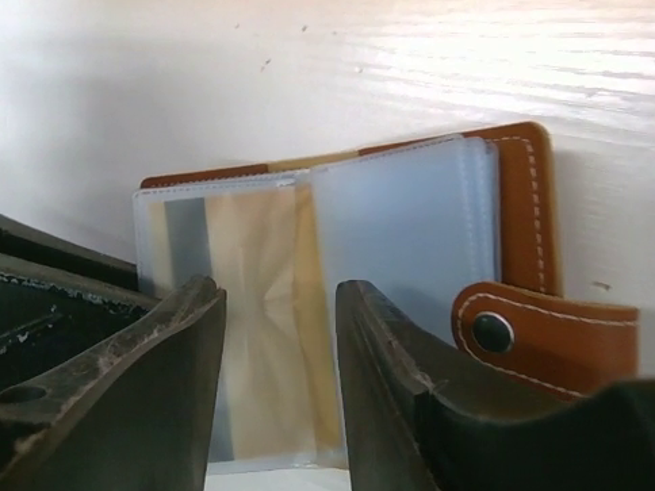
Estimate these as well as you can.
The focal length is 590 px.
Who's closer to the camera, the point at <592, 35> or the point at <8, 121>?
The point at <592, 35>.
Work out which of the point at <420, 395> and the point at <299, 29> is closer to the camera.
The point at <420, 395>.
How far apart are the point at <532, 401> and the point at <8, 121> in real space, point to point? No need to be exact.
28 centimetres.
